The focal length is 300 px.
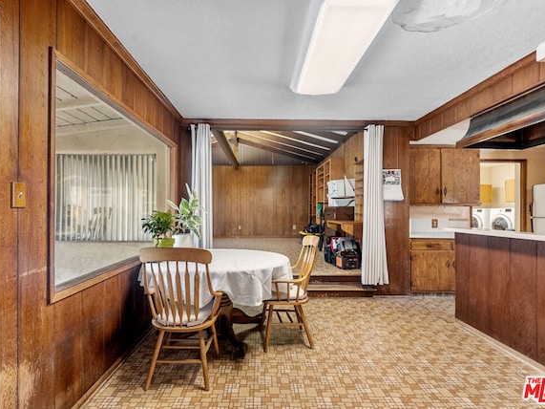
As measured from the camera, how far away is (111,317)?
2.19 metres

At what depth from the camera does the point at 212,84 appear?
2911 mm

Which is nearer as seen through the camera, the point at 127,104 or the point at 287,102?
the point at 127,104

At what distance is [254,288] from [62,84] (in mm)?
2046

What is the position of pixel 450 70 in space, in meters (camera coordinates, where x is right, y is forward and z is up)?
(1.52, 2.66, 1.15)

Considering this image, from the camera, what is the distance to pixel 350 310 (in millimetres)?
3599

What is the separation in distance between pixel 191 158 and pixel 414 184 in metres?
3.19

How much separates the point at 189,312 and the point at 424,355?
76.7 inches

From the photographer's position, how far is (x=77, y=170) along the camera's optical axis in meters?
4.47

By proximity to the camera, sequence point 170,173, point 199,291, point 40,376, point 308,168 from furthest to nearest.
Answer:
1. point 308,168
2. point 170,173
3. point 199,291
4. point 40,376

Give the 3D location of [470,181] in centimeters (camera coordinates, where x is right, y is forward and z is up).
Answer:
(285, 448, 34)

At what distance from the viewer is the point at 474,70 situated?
8.75ft

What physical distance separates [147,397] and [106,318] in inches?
23.7

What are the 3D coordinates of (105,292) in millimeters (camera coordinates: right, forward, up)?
(-1184, 2111, -625)

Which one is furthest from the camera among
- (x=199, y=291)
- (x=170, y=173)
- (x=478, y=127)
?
(x=170, y=173)

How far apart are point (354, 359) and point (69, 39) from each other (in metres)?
2.91

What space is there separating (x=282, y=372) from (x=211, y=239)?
212 cm

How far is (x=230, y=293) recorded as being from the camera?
2.23 metres

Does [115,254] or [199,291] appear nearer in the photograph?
[199,291]

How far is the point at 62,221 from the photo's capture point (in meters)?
3.87

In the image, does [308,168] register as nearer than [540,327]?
No

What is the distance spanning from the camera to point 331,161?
6.25m

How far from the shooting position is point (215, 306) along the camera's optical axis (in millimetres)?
2115
